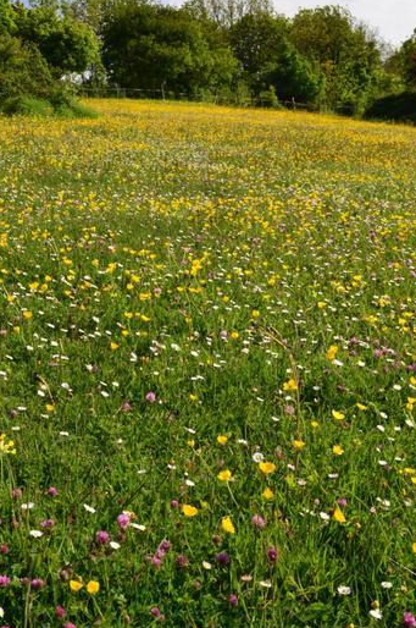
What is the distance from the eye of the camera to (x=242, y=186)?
12253 millimetres

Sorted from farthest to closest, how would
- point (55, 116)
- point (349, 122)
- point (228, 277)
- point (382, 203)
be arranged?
point (349, 122) > point (55, 116) > point (382, 203) > point (228, 277)

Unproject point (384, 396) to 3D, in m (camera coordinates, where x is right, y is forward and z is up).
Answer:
(1.22, 4.13, -0.57)

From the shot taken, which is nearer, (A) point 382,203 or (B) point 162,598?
(B) point 162,598

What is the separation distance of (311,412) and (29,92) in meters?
25.2

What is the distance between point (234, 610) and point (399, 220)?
887 centimetres

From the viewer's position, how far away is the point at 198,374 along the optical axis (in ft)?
13.8

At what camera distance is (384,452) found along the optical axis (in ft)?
11.2

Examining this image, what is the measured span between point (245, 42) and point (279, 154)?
198ft

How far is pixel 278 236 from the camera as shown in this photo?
8.49 meters

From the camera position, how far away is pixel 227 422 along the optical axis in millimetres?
3684

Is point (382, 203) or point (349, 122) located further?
point (349, 122)

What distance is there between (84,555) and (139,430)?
3.44ft

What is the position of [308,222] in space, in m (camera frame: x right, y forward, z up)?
(1.57, 9.29, 1.43)

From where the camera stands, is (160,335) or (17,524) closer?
(17,524)

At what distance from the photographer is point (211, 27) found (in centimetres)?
6673

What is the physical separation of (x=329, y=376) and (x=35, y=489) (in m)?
2.25

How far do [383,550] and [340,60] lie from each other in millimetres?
71744

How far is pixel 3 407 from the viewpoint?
140 inches

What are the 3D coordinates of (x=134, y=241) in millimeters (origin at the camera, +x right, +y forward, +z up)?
(-925, 7427, 918)

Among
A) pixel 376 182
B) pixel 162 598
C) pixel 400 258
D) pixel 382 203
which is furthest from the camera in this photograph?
pixel 376 182

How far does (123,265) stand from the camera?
255 inches

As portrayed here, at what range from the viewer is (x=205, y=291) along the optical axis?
19.2ft
